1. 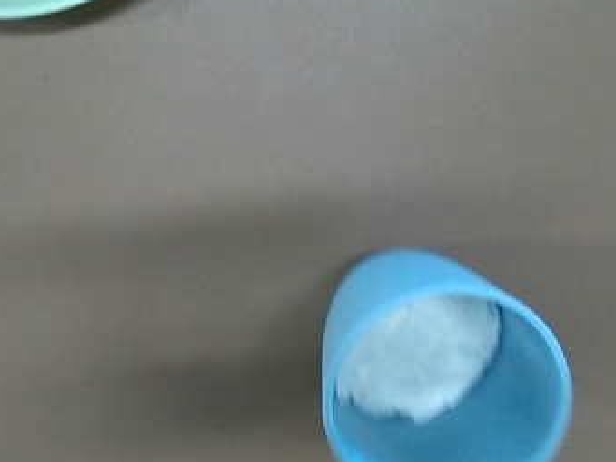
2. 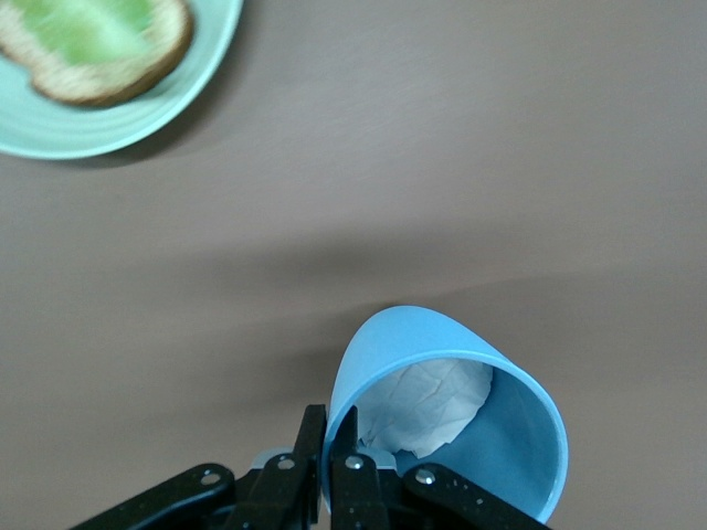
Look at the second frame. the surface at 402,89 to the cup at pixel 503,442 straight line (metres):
0.19
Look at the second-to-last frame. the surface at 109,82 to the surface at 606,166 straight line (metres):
0.22
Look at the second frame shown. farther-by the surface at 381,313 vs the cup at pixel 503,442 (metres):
0.07
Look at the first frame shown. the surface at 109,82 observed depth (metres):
0.30
